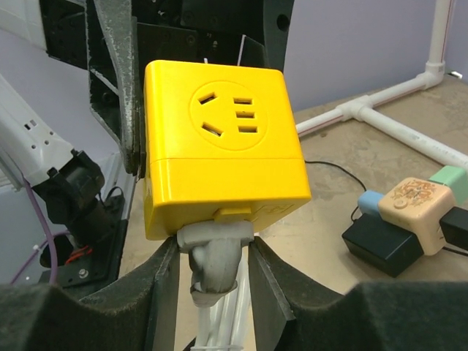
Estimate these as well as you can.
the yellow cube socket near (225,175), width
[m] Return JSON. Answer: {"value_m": 0.056}
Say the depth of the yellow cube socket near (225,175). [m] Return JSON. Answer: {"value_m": 0.108}
